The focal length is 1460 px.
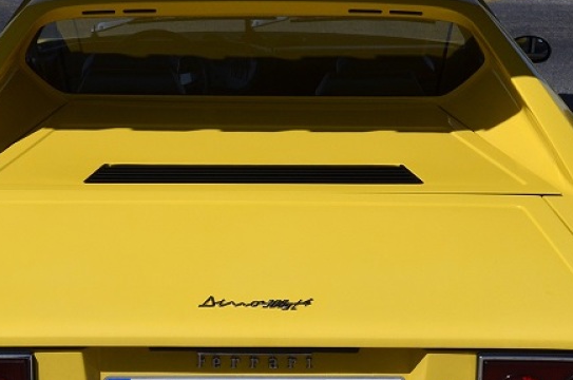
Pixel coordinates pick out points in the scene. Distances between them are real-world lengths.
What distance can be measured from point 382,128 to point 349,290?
1108 millimetres

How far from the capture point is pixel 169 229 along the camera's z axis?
3033 mm

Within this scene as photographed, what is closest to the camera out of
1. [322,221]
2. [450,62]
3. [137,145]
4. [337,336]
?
[337,336]

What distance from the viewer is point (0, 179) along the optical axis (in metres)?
3.38

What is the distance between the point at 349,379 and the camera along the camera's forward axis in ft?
8.78

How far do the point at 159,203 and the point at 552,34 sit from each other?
29.1 feet

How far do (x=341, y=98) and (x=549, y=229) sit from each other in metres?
1.04

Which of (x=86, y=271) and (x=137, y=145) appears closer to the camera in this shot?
(x=86, y=271)

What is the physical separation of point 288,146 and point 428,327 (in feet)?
3.54

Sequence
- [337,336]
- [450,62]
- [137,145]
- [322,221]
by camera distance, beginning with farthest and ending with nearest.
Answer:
[450,62] → [137,145] → [322,221] → [337,336]

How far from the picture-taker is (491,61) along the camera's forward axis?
395cm

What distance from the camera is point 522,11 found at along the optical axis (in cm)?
1293

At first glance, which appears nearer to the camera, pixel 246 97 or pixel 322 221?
pixel 322 221

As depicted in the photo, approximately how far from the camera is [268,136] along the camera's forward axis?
12.2 ft

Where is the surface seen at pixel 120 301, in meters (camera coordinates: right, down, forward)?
(-0.31, 0.21, 2.72)

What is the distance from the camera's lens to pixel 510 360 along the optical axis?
2.68 metres

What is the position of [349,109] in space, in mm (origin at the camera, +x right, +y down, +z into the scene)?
(171, -218, 3972)

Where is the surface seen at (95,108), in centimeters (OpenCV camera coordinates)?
(-52, -22, 395)

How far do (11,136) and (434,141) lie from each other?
1087 mm

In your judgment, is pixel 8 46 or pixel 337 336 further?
pixel 8 46

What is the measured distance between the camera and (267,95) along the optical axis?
418 cm

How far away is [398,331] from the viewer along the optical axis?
2.65 m

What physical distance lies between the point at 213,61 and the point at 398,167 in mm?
1043
